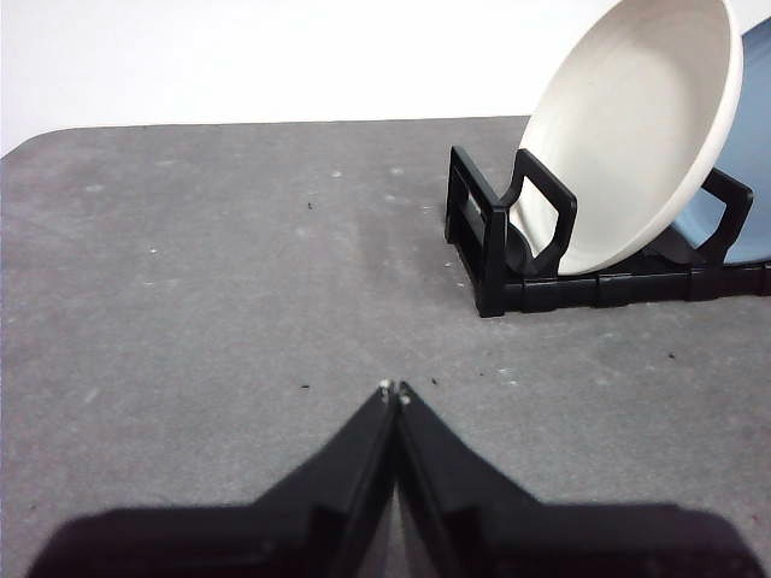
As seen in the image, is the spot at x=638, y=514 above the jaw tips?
no
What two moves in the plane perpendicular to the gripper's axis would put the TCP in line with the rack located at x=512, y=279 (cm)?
7.8 to the right, 5.1 down
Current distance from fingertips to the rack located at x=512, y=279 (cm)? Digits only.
25.9
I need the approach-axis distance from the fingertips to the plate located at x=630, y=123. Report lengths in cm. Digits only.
28.5
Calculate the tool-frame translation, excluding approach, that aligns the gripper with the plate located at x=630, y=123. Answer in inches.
6.3 to the right, 1.8 up
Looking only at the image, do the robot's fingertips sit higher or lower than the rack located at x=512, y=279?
lower
